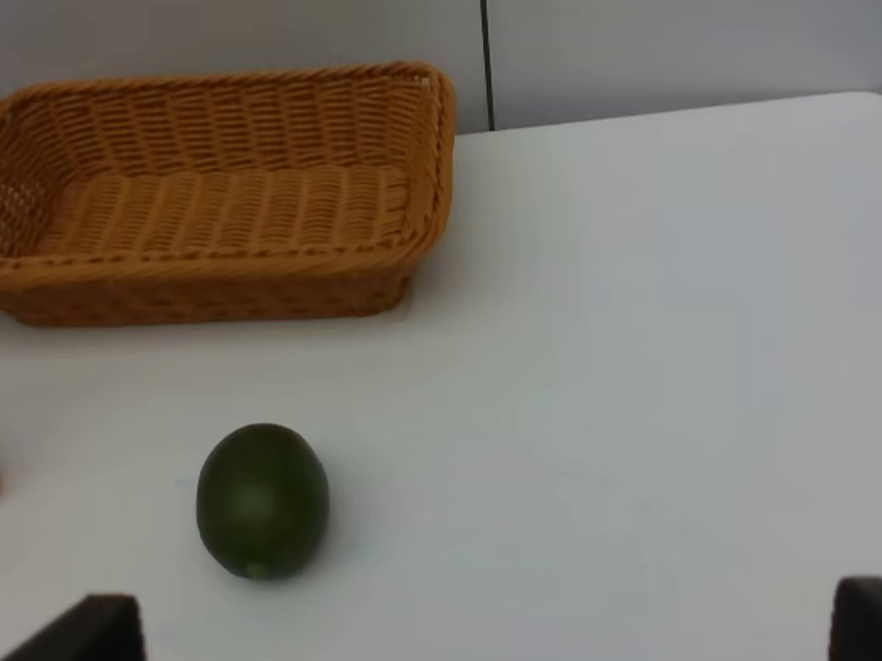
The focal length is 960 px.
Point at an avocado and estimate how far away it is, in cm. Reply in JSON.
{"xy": [264, 498], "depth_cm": 40.9}
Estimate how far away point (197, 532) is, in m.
0.459
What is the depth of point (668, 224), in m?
0.582
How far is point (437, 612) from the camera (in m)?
0.418
